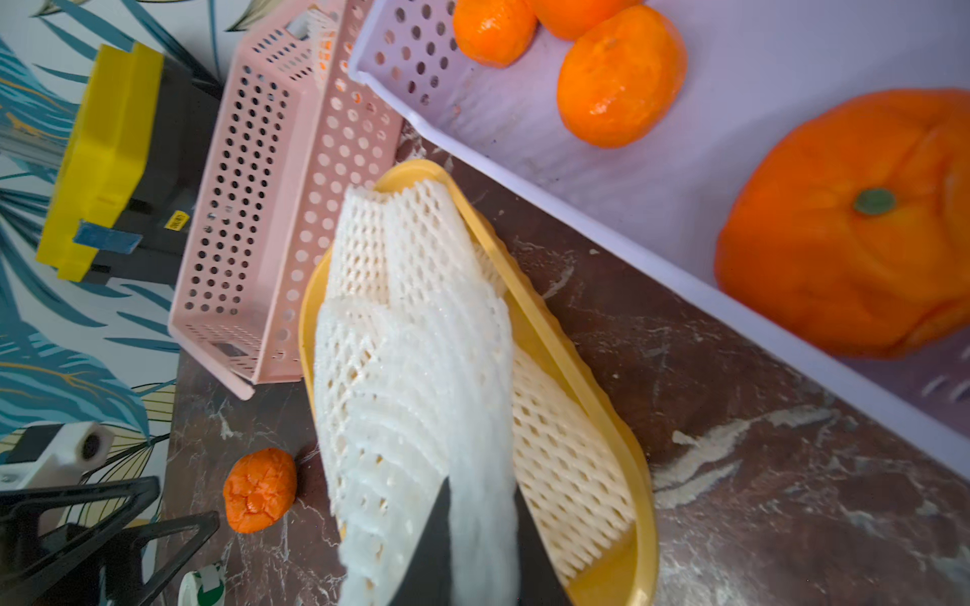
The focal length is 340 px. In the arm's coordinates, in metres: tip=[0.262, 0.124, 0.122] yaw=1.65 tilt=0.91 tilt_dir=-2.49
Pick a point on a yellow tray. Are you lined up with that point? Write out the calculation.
Yellow tray: at (537, 324)
Where the gripper would land if lowered straight down: (577, 455)
Gap right in the image ≈ -0.001 m
Gap up in the image ≈ 0.051 m
Image right, in the arm's axes = (cos(yaw), sin(yaw)) = (cos(1.65), sin(1.65)) = (-0.079, 0.997)
Image up, in the arm's axes = (-sin(yaw), cos(yaw)) = (-0.997, -0.079)
Move = gap right × image right + gap up × image up = -0.001 × (-0.079, 0.997) + 0.051 × (-0.997, -0.079) = (-0.051, -0.005) m
Goal = tip + move = (0.262, 0.124) + (-0.051, -0.005) = (0.211, 0.119) m
Distance to move = √((-0.051)² + (-0.005)²) = 0.051 m
Lined up (within 0.02 m)? 0.051 ≥ 0.02, so no
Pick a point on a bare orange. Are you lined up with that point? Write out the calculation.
Bare orange: at (581, 21)
Where the gripper would land if lowered straight down: (577, 455)
Gap right in the image ≈ 0.022 m
Gap up in the image ≈ 0.217 m
Image right, in the arm's axes = (cos(yaw), sin(yaw)) = (cos(1.65), sin(1.65)) = (-0.079, 0.997)
Image up, in the arm's axes = (-sin(yaw), cos(yaw)) = (-0.997, -0.079)
Move = gap right × image right + gap up × image up = 0.022 × (-0.079, 0.997) + 0.217 × (-0.997, -0.079) = (-0.218, 0.005) m
Goal = tip + move = (0.262, 0.124) + (-0.218, 0.005) = (0.044, 0.129) m
Distance to move = √((-0.218)² + 0.005²) = 0.218 m
Lined up (within 0.02 m)? 0.218 ≥ 0.02, so no
